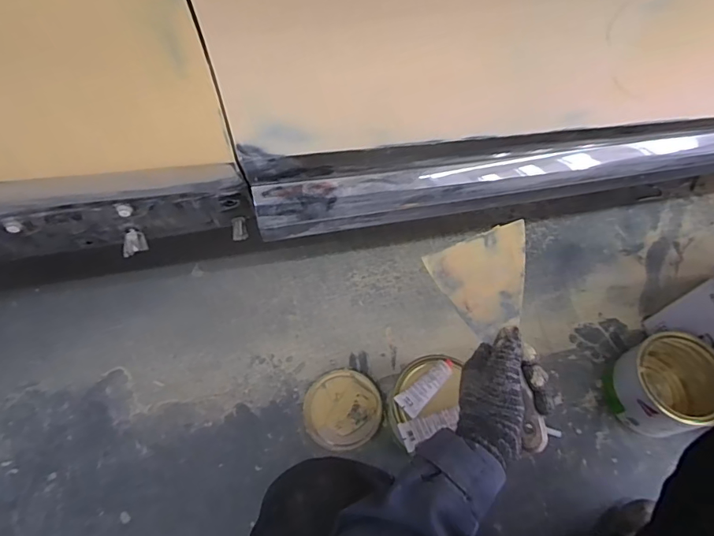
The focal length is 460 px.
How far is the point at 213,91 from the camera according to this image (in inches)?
15.71

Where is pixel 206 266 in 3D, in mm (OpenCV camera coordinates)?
(-339, -3, 1039)

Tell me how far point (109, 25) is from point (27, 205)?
0.281m

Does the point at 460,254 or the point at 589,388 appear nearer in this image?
the point at 460,254

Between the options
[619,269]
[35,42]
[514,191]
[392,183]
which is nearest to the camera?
[35,42]

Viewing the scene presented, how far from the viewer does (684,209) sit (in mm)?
1090

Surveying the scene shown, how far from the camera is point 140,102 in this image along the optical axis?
1.303 ft

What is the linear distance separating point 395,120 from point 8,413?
932 mm

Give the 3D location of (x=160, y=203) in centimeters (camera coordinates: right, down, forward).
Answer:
(-24.4, -8.0, 57.4)

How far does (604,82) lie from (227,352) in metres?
0.784

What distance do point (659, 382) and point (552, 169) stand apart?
0.539m

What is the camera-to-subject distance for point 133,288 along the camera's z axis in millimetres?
1022

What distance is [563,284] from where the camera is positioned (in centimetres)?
100.8

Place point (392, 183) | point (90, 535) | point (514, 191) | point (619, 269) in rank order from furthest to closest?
point (619, 269) > point (90, 535) > point (514, 191) > point (392, 183)

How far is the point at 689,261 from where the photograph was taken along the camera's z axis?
1028 millimetres

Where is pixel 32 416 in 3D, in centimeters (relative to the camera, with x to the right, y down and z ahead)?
(-62.4, 28.6, 89.1)

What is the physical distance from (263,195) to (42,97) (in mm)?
237

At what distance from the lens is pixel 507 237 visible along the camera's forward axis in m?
0.480

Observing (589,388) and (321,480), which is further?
(589,388)

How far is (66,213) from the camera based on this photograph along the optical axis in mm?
559

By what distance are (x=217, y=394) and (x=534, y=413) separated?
65.5 cm

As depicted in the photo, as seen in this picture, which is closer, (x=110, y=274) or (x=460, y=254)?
(x=460, y=254)

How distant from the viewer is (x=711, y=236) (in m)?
1.048
